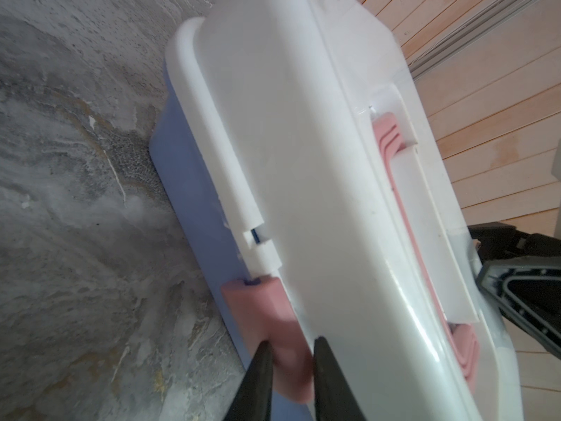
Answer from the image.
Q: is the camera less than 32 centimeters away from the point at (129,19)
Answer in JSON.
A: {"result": true}
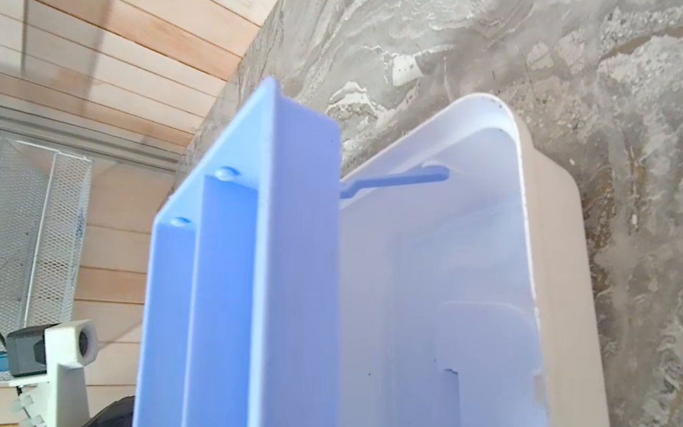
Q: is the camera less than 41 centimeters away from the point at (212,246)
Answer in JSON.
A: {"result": true}
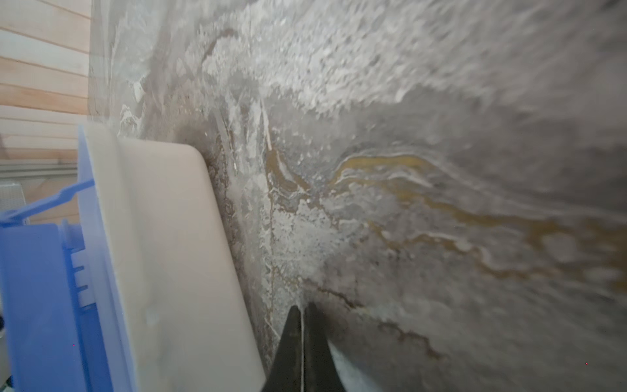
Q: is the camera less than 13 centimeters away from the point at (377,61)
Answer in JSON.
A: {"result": true}
